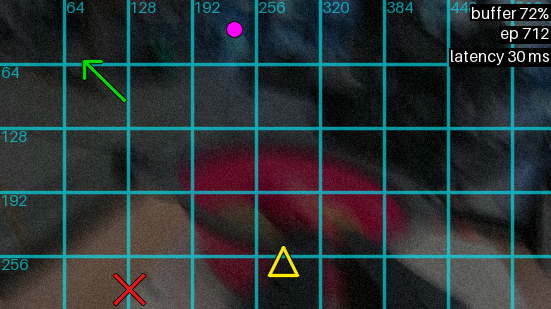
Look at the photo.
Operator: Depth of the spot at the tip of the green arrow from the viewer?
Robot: 4456mm.
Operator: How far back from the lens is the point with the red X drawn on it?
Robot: 468mm.
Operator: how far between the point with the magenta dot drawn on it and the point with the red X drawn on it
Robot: 5751mm.
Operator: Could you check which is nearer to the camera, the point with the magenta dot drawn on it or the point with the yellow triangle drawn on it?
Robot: The point with the yellow triangle drawn on it.
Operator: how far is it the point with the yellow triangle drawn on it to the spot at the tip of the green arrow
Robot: 4987mm.
